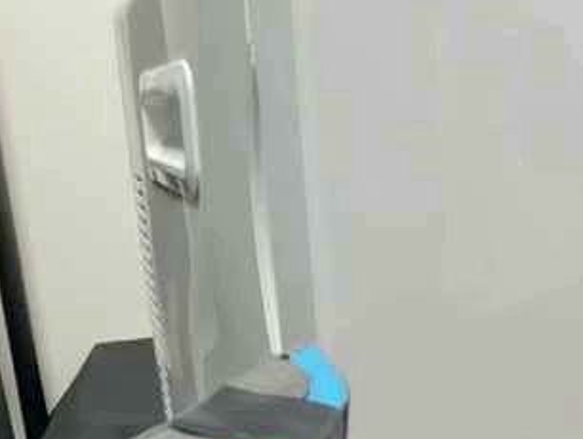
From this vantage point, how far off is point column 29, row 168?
34 inches
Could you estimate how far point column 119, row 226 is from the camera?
34 inches
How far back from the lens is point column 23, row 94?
33 inches
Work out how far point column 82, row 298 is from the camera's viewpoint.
35 inches
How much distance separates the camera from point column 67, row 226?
34 inches
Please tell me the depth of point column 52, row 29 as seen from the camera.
33 inches
